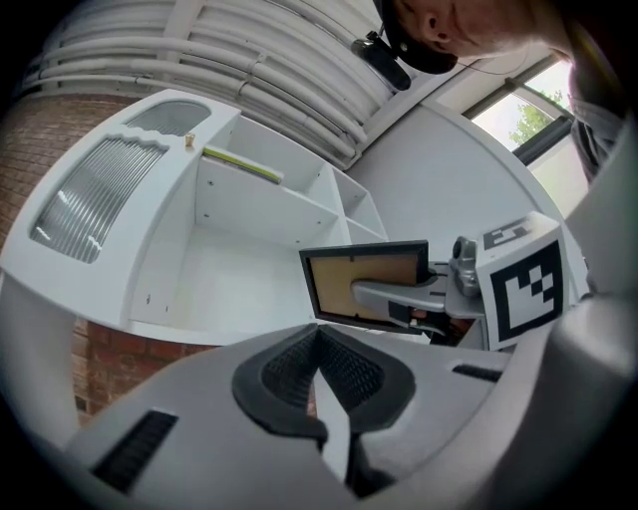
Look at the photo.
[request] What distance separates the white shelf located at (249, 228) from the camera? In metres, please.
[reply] 0.448 m.
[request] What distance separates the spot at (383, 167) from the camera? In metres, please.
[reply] 1.124 m.
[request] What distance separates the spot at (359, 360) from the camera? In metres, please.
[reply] 0.068 m.
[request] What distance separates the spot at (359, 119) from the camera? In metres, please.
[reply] 1.150 m.
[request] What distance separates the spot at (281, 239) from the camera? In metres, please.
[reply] 0.523 m.
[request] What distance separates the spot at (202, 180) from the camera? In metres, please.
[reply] 0.270 m.
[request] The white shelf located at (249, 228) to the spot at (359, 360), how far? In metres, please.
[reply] 0.469 m.
